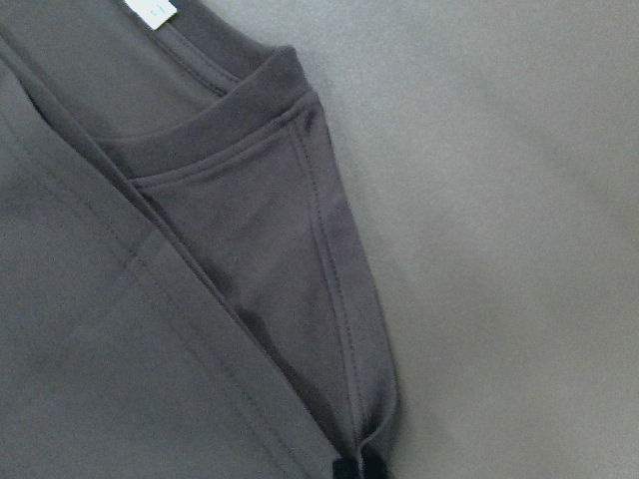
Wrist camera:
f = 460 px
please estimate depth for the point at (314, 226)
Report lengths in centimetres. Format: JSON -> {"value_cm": 17.0}
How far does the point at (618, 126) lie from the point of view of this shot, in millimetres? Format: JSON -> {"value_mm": 155}
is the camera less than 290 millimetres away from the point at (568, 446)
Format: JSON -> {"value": true}
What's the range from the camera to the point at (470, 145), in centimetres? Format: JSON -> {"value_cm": 16.2}
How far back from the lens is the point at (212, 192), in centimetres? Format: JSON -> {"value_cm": 17.8}
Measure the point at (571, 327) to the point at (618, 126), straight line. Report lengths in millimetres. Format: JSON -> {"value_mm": 70}
